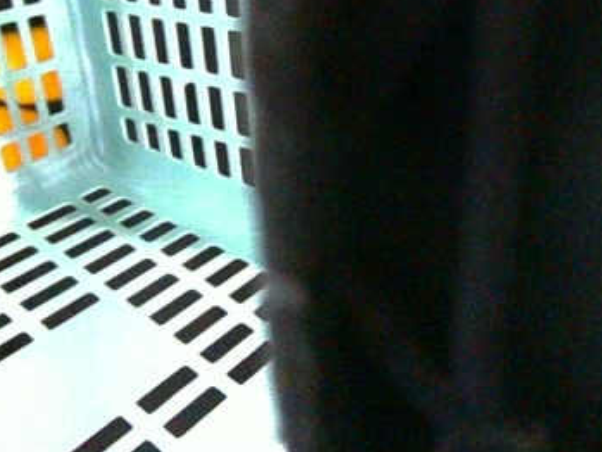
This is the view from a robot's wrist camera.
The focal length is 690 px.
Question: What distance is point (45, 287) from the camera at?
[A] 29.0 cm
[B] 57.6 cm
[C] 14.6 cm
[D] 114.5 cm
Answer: [A] 29.0 cm

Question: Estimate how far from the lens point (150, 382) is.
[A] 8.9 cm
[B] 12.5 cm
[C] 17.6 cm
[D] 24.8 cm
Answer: [D] 24.8 cm

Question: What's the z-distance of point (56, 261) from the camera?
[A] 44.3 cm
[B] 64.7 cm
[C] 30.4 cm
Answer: [C] 30.4 cm

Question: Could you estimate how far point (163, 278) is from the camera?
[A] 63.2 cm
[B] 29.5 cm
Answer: [B] 29.5 cm

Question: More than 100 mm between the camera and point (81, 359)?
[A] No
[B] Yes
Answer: [B] Yes

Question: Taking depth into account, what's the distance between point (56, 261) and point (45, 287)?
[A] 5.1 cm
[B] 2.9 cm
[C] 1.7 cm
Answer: [C] 1.7 cm

